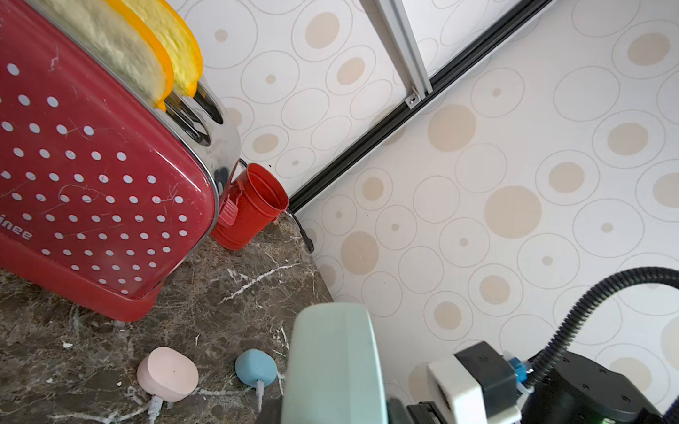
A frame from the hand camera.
Tell me the depth offset from the blue oval case located at (256, 367) to the point at (354, 26). Measure in centimeters. -> 14.6
Tell me the depth offset from the point at (210, 267) to the point at (334, 154). Measure in centimeters. -> 35.5
Tell me the depth offset from the point at (371, 387) to the point at (517, 377). Measure in centimeters. -> 10.9
Please report the distance between the lens and the point at (671, 6). Measure in centimeters. -> 61.5
